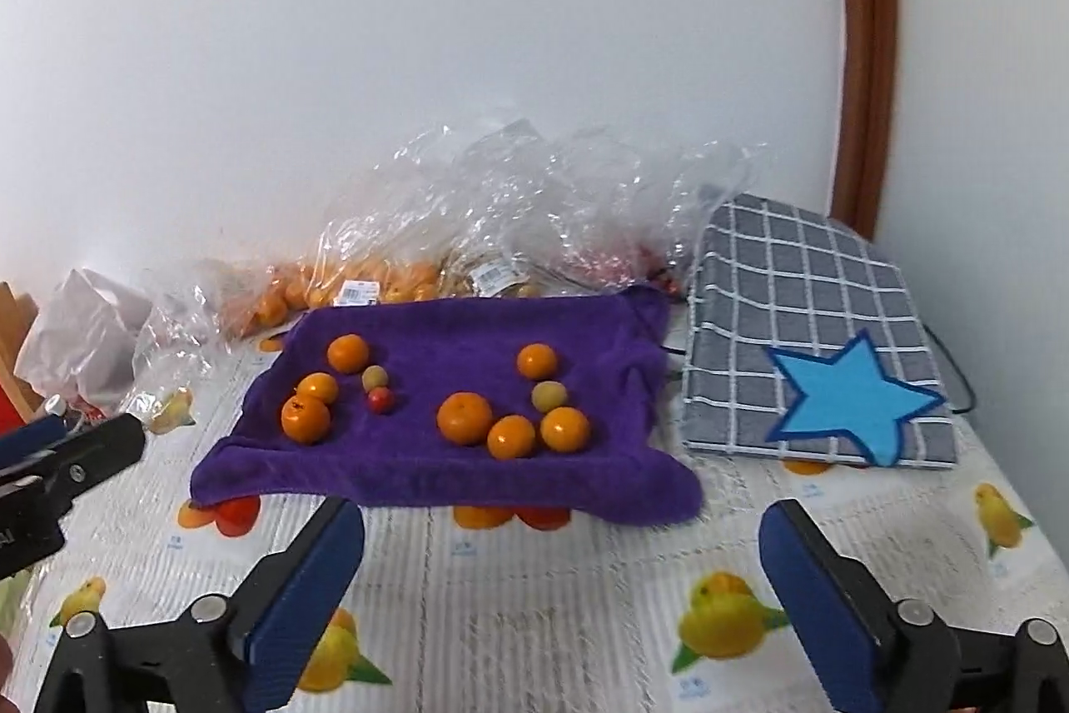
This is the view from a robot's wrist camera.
Give me the width of the small orange fruit @ column 466, row 416, please. Use mm. Reply in plain English.
The small orange fruit @ column 466, row 416: about 40 mm.
What's the distance between the small orange fruit @ column 466, row 416 and the blue star @ column 845, row 396? Use mm. Reply in plain English.
That's roughly 302 mm.
Which object, the small orange fruit @ column 466, row 416 or the grey checked cloth, has more distance to the camera? Reply in plain English.
Probably the grey checked cloth.
